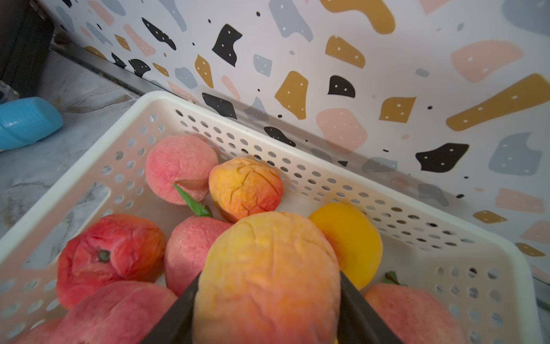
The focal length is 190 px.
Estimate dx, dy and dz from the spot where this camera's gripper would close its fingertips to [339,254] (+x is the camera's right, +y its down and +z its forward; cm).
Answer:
(5.3, 1.0, 5.4)

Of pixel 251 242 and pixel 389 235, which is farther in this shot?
pixel 389 235

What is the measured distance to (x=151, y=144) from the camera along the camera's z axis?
0.20 meters

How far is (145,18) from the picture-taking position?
220 millimetres

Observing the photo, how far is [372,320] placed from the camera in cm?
6.5

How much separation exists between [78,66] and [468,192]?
0.54 m

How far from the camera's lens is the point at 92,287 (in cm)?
13.3

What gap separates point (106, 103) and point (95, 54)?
0.444ft

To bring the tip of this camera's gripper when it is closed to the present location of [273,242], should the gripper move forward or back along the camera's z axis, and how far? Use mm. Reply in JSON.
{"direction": "back", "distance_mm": 23}

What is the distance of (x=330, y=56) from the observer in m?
0.15

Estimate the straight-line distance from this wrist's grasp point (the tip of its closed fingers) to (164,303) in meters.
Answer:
0.07

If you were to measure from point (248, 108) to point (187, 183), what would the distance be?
129mm

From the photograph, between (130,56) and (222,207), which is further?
(130,56)

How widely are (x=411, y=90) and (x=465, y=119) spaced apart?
0.04 m

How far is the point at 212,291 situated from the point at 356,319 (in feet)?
0.17

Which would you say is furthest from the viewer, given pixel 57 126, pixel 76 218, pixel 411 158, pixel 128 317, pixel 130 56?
pixel 130 56

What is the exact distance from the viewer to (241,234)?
2.97 inches

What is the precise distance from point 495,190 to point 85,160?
34.9cm

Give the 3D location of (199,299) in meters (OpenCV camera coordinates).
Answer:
(-0.025, 0.042, 0.068)

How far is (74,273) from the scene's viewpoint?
137 millimetres

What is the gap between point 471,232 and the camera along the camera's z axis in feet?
0.48

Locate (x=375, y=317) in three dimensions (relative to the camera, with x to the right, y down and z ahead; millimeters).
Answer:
(36, 47, 66)

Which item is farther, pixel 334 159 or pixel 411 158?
pixel 334 159

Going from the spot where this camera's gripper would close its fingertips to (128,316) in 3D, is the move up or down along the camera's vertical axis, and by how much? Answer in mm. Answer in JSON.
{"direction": "down", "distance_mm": 21}

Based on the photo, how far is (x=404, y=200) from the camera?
6.09 inches

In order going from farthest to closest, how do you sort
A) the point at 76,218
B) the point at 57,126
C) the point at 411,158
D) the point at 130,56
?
the point at 130,56
the point at 57,126
the point at 76,218
the point at 411,158

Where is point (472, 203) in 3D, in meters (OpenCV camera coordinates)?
(0.204, 0.031, 0.195)
